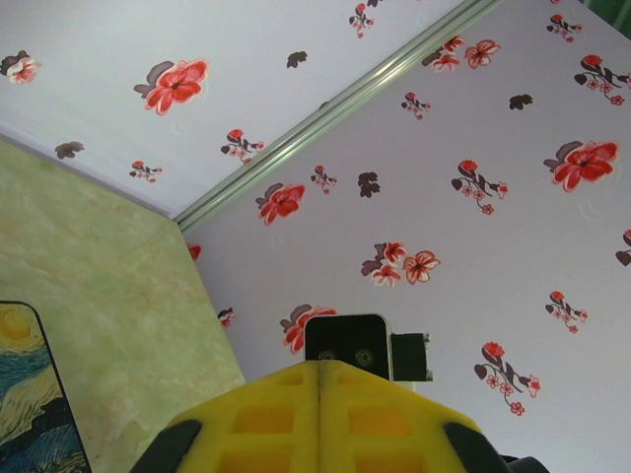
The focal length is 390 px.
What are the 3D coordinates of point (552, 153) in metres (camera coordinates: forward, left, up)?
(0.702, -0.434, 0.152)

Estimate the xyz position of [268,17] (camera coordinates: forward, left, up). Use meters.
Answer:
(0.608, 0.074, 0.346)

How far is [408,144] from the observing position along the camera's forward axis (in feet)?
2.59

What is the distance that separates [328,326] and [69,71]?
54.3 cm

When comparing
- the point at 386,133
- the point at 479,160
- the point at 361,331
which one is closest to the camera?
the point at 361,331

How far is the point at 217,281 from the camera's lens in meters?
0.85

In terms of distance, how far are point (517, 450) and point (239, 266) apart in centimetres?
60.5

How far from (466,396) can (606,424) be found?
0.650ft

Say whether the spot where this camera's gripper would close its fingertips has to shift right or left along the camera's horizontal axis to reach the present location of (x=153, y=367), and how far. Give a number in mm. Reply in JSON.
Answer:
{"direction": "left", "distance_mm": 218}

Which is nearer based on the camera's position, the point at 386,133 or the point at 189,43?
the point at 189,43

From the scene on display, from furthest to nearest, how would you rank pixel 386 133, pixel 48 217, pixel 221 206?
pixel 221 206 > pixel 386 133 > pixel 48 217

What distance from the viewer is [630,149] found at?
66.8 centimetres

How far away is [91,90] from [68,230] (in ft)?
0.67

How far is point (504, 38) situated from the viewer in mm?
782

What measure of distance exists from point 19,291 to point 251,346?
0.45 metres

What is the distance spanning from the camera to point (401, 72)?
836 mm

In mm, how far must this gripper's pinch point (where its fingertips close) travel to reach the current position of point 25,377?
274

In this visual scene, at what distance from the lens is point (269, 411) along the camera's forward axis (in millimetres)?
70

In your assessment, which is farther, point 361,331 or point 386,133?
point 386,133

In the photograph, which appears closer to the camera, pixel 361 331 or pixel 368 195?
pixel 361 331

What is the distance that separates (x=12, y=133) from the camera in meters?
0.54

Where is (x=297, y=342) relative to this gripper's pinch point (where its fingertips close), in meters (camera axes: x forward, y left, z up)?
(0.664, 0.037, -0.178)

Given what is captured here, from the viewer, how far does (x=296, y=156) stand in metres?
0.86

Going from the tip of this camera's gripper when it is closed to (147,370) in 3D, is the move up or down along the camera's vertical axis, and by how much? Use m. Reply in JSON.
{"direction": "down", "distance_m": 0.145}

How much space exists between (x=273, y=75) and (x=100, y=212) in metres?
0.38

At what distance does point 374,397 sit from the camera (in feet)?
0.23

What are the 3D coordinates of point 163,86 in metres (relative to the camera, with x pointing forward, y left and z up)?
(0.611, 0.242, 0.238)
